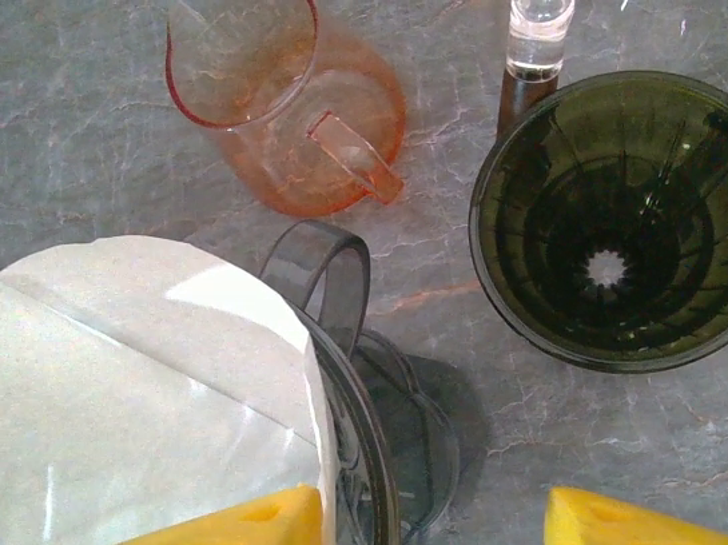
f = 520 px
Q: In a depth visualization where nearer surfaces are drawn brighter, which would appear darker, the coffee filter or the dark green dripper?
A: the dark green dripper
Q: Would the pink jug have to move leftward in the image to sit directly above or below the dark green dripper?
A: no
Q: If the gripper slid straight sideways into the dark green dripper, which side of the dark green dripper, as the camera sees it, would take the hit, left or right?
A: left
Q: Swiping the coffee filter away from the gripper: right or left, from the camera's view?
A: left
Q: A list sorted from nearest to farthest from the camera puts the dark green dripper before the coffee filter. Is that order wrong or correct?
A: wrong
